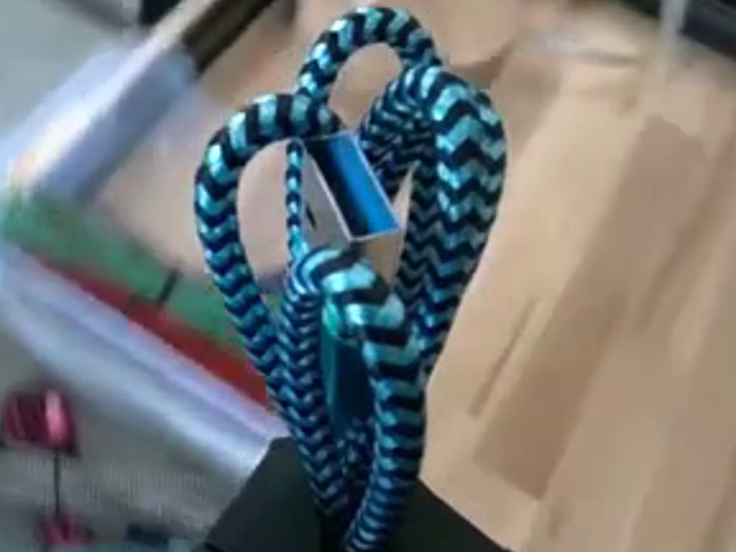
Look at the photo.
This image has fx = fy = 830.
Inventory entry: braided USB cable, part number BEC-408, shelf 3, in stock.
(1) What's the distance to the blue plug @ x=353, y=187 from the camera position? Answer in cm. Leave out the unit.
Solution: 7.9
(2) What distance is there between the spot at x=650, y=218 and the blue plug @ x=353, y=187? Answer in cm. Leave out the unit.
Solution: 47.6
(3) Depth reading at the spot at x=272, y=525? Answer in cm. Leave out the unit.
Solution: 7.7
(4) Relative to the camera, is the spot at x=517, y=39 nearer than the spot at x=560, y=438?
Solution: no
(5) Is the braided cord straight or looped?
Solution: looped
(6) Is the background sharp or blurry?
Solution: blurry
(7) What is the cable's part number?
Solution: BEC-408
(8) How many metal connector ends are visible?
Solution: one
